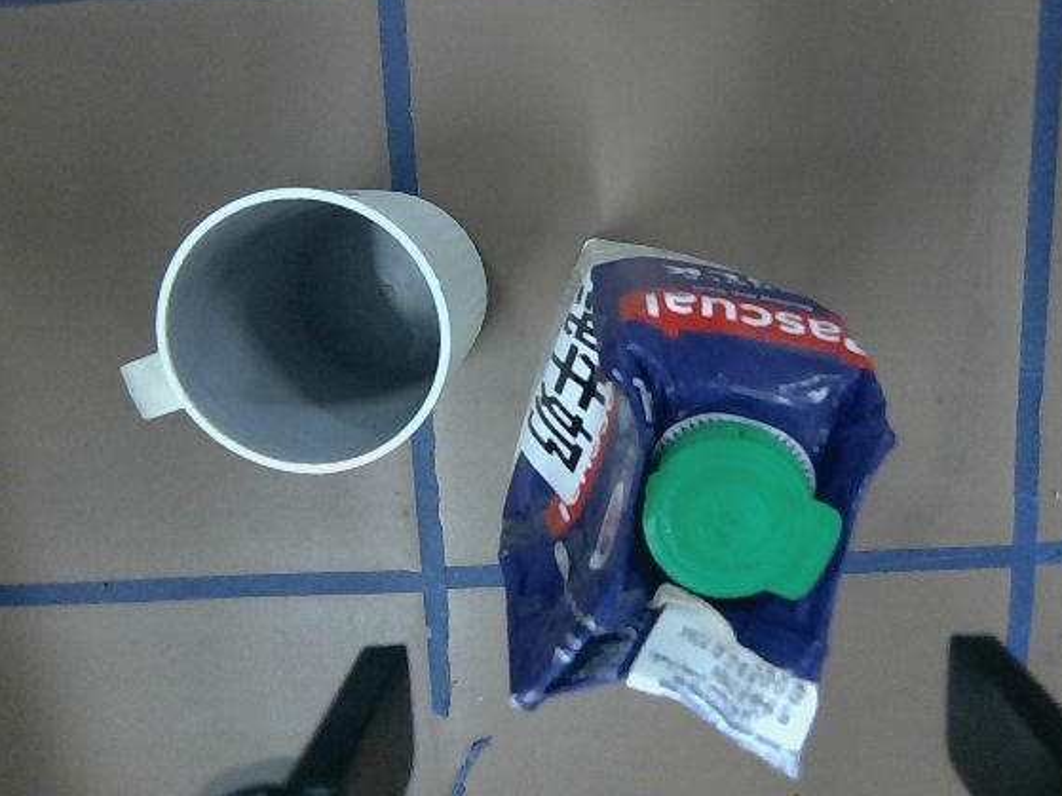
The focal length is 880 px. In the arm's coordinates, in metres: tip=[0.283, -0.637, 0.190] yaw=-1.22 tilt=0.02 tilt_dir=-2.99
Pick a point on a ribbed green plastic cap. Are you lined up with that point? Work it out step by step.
Ribbed green plastic cap: pixel (732, 519)
Where the gripper would land: (673, 658)
Offset right in the image ≈ 0.012 m
Offset up in the image ≈ 0.026 m
Image right, in the arm's axes = (cos(yaw), sin(yaw)) = (cos(-1.22), sin(-1.22)) = (0.344, -0.939)
Image up, in the arm's axes = (-sin(yaw), cos(yaw)) = (0.939, 0.344)
Move = offset right * image right + offset up * image up = 0.012 * (0.344, -0.939) + 0.026 * (0.939, 0.344) = (0.029, -0.002) m
New position = tip + move = (0.283, -0.637) + (0.029, -0.002) = (0.312, -0.639) m
Length of the move = sqrt(0.029^2 + (-0.002)^2) = 0.029 m
Lined up (within 0.02 m)? 0.029 >= 0.02, so no
